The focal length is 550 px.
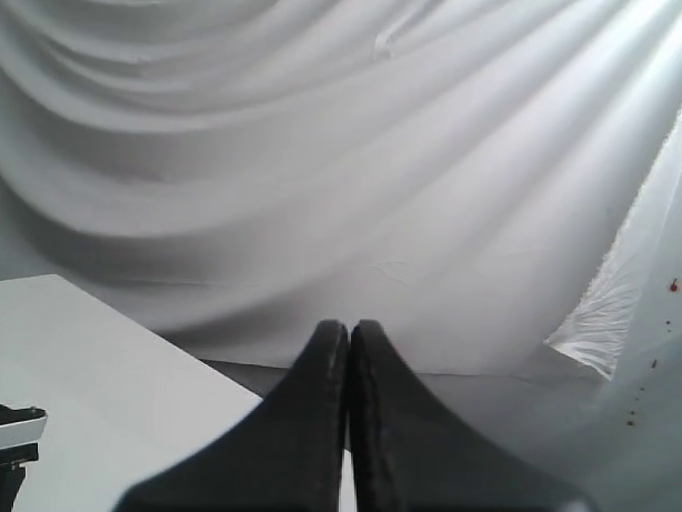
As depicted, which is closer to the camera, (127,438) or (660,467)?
(127,438)

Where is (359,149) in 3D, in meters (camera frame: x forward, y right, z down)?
(1.061, 0.036, -0.208)

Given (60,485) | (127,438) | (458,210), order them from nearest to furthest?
(60,485) → (127,438) → (458,210)

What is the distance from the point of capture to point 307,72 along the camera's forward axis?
1069mm

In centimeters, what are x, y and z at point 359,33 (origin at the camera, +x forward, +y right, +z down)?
(102.0, 3.4, -41.8)

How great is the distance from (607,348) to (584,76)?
0.47 m

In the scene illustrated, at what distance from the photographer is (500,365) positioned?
1.05 metres

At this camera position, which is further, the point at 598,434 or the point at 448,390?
the point at 448,390

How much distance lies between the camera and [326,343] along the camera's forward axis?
0.11 metres

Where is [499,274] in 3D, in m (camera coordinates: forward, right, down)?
(1.022, 0.294, 0.035)

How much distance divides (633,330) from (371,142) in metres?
0.57

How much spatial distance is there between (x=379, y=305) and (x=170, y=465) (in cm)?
50.9

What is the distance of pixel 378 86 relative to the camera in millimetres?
1026

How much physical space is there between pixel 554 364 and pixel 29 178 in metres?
1.24

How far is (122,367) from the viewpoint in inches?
38.10

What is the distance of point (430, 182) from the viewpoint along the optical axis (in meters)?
1.03

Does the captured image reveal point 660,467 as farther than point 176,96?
No

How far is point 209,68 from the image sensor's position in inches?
44.74

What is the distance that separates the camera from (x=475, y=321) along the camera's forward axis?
1057 millimetres

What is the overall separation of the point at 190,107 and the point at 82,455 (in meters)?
0.72

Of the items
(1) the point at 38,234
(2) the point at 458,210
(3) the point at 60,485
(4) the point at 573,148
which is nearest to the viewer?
(3) the point at 60,485

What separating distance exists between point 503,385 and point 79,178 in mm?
1044

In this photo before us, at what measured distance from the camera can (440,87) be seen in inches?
39.02
